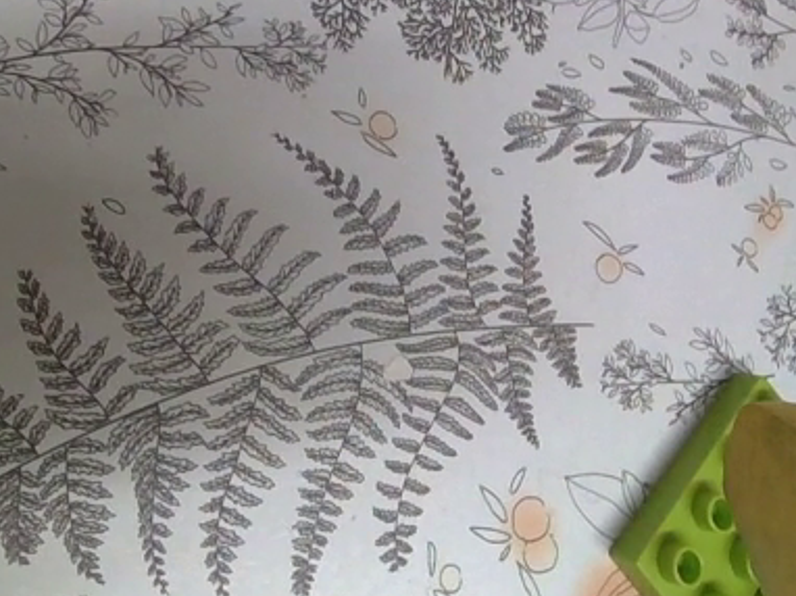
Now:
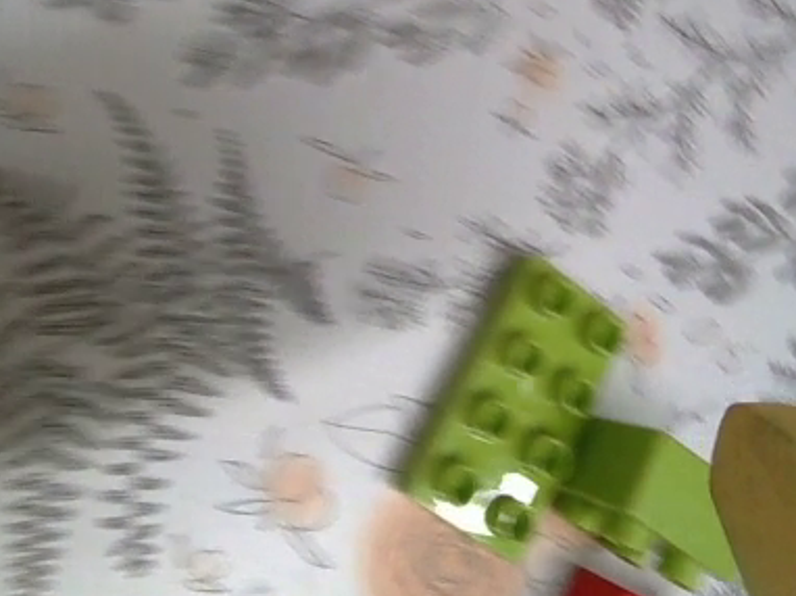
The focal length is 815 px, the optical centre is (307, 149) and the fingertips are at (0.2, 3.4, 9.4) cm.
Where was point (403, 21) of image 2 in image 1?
[669, 143]
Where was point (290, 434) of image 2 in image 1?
[535, 478]
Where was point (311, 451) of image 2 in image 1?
[548, 498]
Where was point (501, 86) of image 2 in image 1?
[738, 219]
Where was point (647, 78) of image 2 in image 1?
out of view
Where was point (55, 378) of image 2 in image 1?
[361, 368]
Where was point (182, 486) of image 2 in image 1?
[442, 498]
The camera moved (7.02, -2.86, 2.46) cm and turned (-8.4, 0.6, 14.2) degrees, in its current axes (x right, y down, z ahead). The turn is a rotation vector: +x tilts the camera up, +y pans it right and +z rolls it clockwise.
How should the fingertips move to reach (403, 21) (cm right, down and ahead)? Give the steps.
Same point in image 1: (669, 143)
Lens distortion: small
With the camera's turn undone = (669, 143) rotated by (8.4, -0.6, -14.2) degrees = (638, -66)
Shift in x = 638 − 403 = 235 px
Pixels from centre = 638 − 307 = 331 px
Depth = (focal length × move right − pixels from centre × move ahead) / shift = (815 × 7.02 − 331 × 2.46) / 235 = (5721.3 − 814.26) / 235 = 4907.04 / 235 = 20.9 cm
Right of the camera = (x − centre x) × depth / focal length = (403 − 307) × 20.9 / 815 = 2.5 cm
Down from the camera = (y − centre y) × depth / focal length = (21 − 149) × 20.9 / 815 = -3.3 cm
From the fingertips = (right, down, depth) − fingertips = (2.5, -3.3, 20.9) − (0.2, 3.4, 9.4) = (2.3, -6.7, 11.5) cm
Between the fingers? no
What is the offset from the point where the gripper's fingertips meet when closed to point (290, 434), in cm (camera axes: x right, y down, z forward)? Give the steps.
Same point in image 1: (535, 478)
Lens distortion: small
With the camera's turn undone = (535, 478) rotated by (8.4, -0.6, -14.2) degrees = (573, 285)
Shift in x = 573 − 290 = 283 px
Pixels from centre = 573 − 307 = 266 px
Depth = (focal length × move right − pixels from centre × move ahead) / shift = (815 × 7.02 − 266 × 2.46) / 283 = (5721.3 − 654.36) / 283 = 5066.94 / 283 = 17.9 cm
Right of the camera = (x − centre x) × depth / focal length = (290 − 307) × 17.9 / 815 = -0.4 cm
Down from the camera = (y − centre y) × depth / focal length = (434 − 149) × 17.9 / 815 = 6.3 cm
From the fingertips = (right, down, depth) − fingertips = (-0.4, 6.3, 17.9) − (0.2, 3.4, 9.4) = (-0.6, 2.9, 8.5) cm
Between the fingers? no
